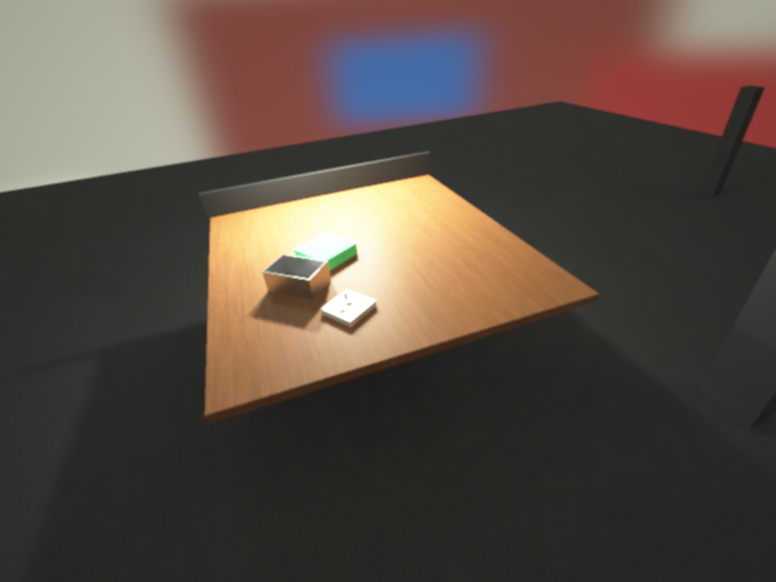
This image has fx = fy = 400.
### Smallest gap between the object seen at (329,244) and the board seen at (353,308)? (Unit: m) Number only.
0.16

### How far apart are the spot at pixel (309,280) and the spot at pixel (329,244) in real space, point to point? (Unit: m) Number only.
0.27

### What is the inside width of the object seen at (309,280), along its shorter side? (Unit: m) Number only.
0.11

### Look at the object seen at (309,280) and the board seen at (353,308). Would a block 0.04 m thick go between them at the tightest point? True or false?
true

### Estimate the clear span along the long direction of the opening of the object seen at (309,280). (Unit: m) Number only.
0.16

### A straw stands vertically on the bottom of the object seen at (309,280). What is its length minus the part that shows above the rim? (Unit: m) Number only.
0.07

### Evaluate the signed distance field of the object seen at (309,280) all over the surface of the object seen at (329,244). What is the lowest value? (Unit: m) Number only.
0.03

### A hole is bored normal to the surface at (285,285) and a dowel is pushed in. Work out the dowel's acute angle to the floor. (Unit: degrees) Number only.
0

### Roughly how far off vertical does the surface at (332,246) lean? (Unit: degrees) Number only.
90

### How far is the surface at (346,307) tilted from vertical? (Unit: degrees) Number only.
89

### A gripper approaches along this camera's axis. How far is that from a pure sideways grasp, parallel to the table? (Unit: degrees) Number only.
35

